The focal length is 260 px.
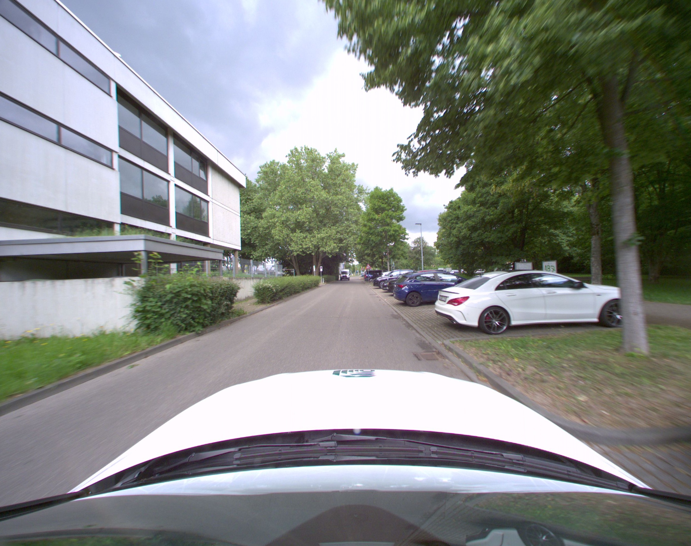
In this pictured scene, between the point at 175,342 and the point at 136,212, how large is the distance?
891cm

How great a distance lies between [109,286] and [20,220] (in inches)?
271

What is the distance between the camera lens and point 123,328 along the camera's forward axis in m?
6.17

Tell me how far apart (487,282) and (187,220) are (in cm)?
1592

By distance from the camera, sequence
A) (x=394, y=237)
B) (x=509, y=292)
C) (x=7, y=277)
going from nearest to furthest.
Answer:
1. (x=509, y=292)
2. (x=7, y=277)
3. (x=394, y=237)

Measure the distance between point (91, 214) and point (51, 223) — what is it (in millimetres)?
2988

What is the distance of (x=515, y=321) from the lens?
5.96 metres

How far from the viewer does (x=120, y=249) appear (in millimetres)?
6218

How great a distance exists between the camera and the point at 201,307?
701cm

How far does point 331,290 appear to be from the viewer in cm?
2448

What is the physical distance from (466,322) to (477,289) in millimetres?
821

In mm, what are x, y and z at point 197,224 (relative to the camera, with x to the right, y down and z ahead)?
(-9363, -2868, 15819)

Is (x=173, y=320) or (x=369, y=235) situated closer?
(x=173, y=320)

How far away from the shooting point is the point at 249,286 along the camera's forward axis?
15.4 metres

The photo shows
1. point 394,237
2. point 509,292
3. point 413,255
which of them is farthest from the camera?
point 413,255

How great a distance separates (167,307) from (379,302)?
30.8ft

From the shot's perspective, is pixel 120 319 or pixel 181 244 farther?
pixel 181 244

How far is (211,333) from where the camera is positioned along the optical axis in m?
6.91

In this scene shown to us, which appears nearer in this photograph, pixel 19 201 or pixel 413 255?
pixel 19 201

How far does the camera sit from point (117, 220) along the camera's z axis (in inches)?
390

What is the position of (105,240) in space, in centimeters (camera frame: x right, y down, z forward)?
(-588, -73, 622)

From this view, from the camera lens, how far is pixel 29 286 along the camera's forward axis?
6.27 m

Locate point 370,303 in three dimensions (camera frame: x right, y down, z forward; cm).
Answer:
(105, 162, 1333)
